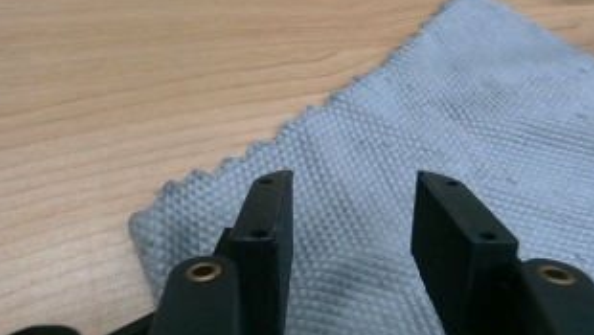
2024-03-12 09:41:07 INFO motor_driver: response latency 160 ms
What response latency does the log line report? The log line reports a response latency of 160 ms.
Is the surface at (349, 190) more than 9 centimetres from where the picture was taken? Yep
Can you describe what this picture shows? Two black gripper fingers reach over a textured, grey-blue cloth with a zigzag edge, which lies on a light wood-grain surface.
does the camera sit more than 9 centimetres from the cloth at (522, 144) Yep
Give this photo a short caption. Robot gripper above a cloth on a table
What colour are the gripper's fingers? The gripper's fingers are black.
